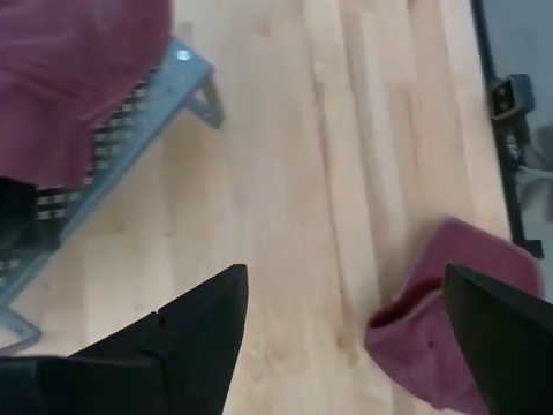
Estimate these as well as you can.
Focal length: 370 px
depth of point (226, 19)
Its depth is about 468 mm.
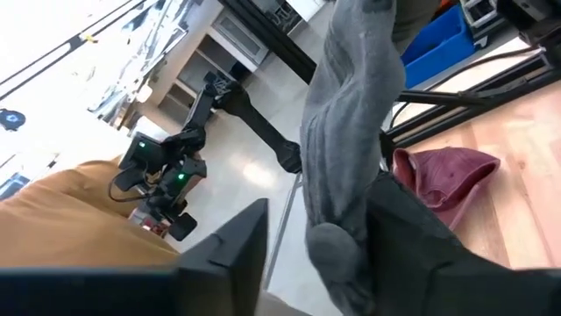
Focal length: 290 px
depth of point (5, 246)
Its depth is about 631 mm.
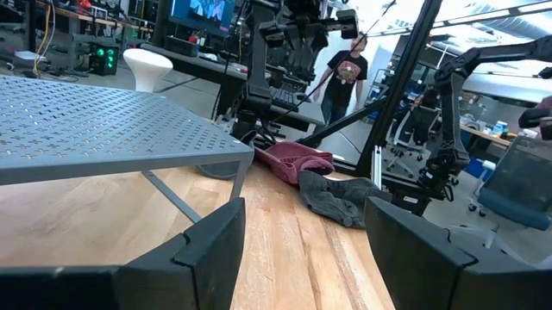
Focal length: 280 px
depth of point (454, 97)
Its depth is about 836 mm.
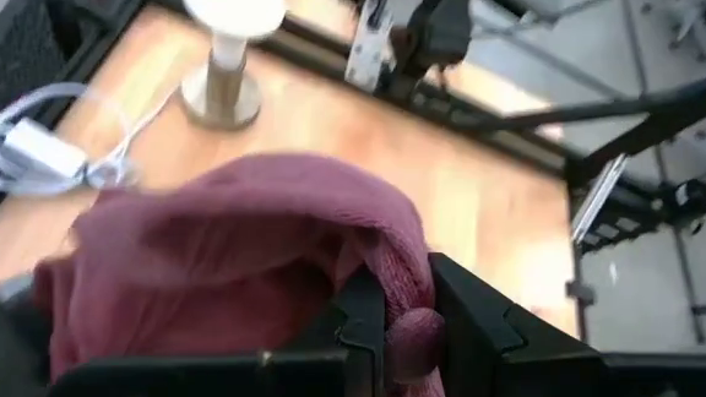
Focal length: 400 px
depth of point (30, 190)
Its depth is about 381 mm.
